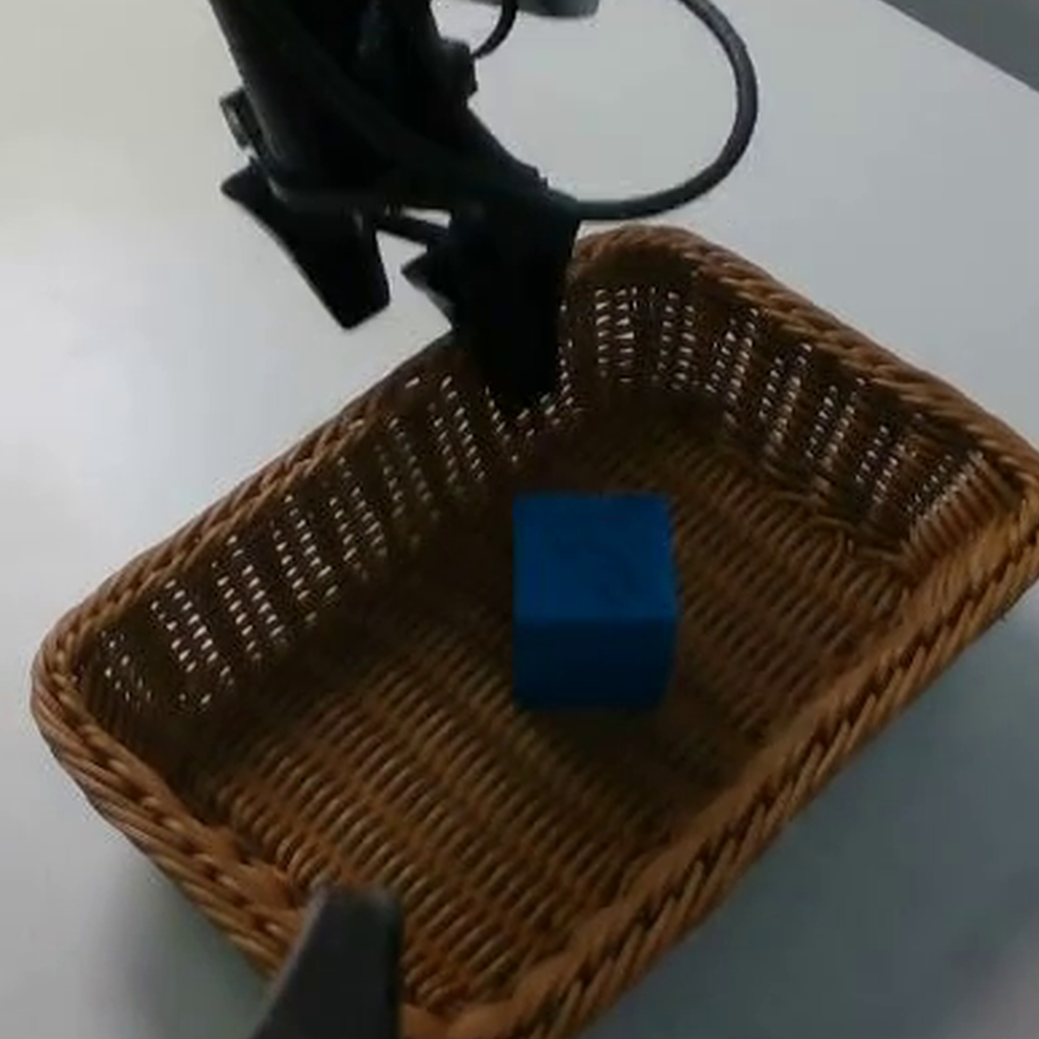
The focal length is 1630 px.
width of the blue cube?
5.0 cm
What is the distance between the camera and the blue cube?
51.3 cm
Can you tell how far the basket is from the camera?
54.8 cm
Estimate the actual length of the blue cube.
7.0 cm
